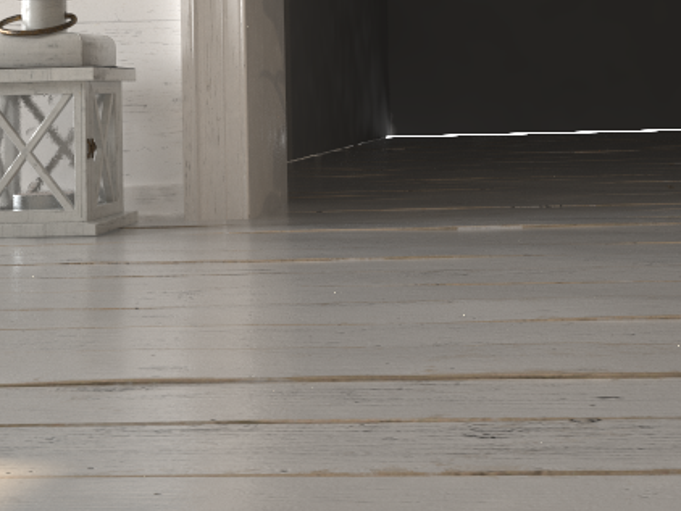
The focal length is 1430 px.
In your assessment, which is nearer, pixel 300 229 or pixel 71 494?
pixel 71 494

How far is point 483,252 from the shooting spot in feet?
7.46

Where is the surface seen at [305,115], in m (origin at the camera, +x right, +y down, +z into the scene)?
(-0.15, -0.60, 6.15)

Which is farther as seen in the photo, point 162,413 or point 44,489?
point 162,413

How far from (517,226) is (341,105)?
4.49m

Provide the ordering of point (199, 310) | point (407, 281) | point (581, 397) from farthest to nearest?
point (407, 281) → point (199, 310) → point (581, 397)

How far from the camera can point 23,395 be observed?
1308 millimetres

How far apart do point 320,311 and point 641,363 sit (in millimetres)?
504

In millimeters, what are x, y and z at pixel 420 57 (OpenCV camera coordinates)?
(499, -1246, 8970)

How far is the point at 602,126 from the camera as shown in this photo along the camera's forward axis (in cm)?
885

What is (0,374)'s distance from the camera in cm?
140

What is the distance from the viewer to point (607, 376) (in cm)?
127

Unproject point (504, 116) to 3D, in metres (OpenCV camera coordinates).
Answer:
(1.03, -0.86, 8.93)

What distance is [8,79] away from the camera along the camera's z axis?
2.78m

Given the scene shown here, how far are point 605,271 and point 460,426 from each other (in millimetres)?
920

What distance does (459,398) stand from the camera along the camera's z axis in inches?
47.5

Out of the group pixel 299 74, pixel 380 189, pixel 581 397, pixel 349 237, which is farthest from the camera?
pixel 299 74

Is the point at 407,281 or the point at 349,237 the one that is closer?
the point at 407,281

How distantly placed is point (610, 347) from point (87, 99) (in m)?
1.64

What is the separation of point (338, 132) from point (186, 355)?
5597 millimetres

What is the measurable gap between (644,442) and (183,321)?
77 cm

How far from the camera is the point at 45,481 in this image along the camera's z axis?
3.30ft

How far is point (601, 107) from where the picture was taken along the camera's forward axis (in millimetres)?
8828
